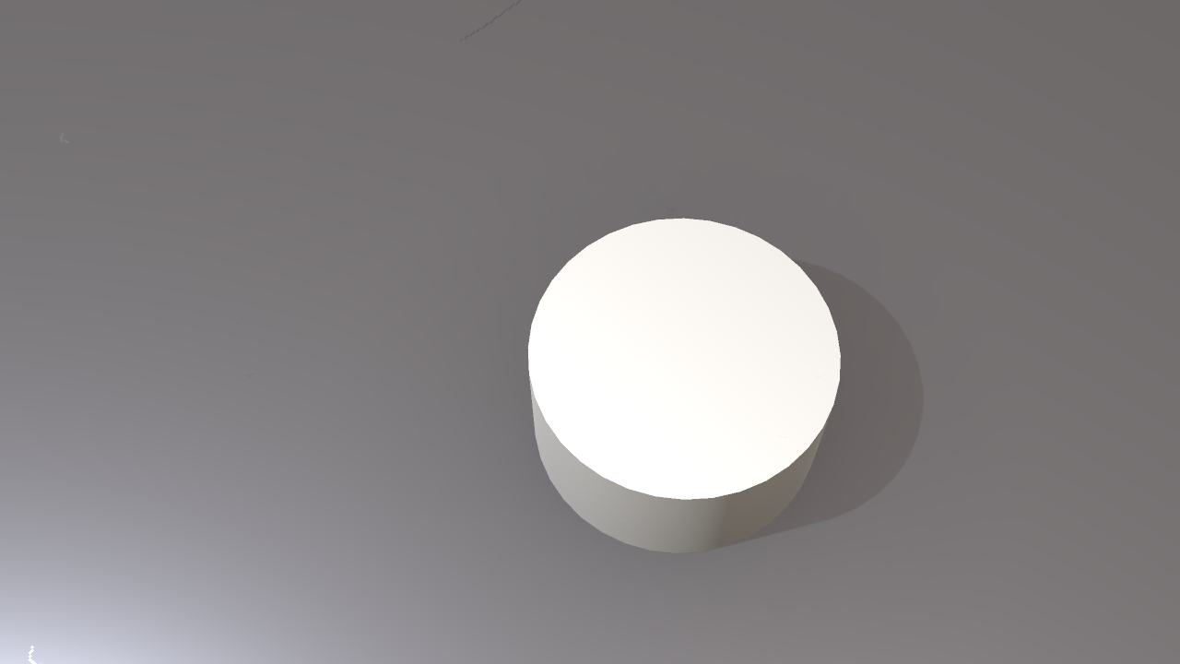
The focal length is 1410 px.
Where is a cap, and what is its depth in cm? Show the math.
Position in the image: (681, 383)
Endpoints: (684, 219), (684, 551)
Size in pixels = 551 - 219 = 332 px
True size ≈ 5.8 cm
Depth = focal length · true size / size in pixels = 1410 · 5.8 / 332 = 24.6 cm
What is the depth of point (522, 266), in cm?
27.7
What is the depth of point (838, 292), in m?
0.27
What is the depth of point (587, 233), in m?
0.28
